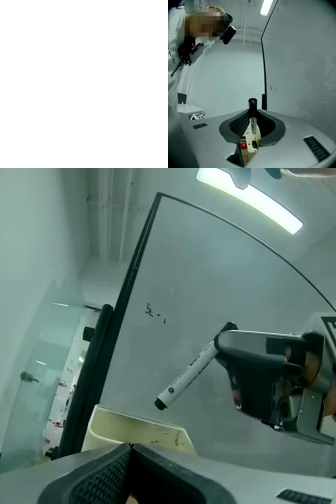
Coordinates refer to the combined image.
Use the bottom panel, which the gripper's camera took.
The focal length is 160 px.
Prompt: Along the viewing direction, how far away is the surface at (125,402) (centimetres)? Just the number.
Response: 24.2

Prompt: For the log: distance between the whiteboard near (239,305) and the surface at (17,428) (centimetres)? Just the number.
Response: 226.3

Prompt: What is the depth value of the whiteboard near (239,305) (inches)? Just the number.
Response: 17.3

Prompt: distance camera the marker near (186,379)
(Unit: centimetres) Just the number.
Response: 18.5

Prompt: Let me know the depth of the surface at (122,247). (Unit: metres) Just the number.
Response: 2.782

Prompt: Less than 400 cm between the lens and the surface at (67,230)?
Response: yes

